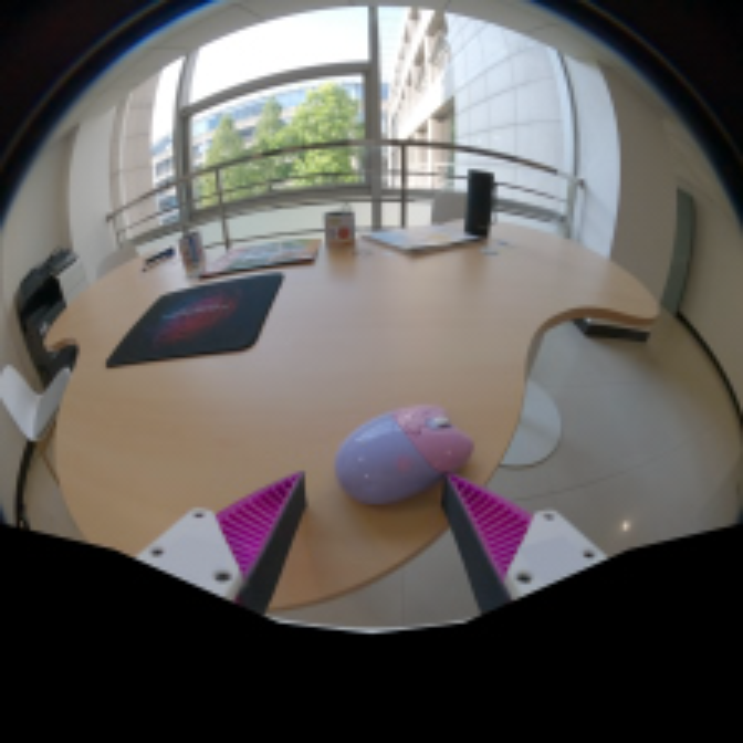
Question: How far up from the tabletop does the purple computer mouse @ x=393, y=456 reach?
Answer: As it sits, the purple computer mouse @ x=393, y=456 is 0.04 meters tall.

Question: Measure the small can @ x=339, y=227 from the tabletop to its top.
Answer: The small can @ x=339, y=227 stands 0.08 meters high.

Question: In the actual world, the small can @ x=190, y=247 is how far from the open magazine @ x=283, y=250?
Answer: The straight-line distance between the small can @ x=190, y=247 and the open magazine @ x=283, y=250 is 0.30 meters.

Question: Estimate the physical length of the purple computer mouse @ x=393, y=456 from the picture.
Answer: The estimated length of the purple computer mouse @ x=393, y=456 is 0.09 meters.

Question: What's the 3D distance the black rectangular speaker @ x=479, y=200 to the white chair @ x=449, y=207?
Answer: The straight-line distance between the black rectangular speaker @ x=479, y=200 and the white chair @ x=449, y=207 is 0.77 meters.

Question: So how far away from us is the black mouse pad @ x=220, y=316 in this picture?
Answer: The camera's distance to the black mouse pad @ x=220, y=316 comes out to 0.40 meters.

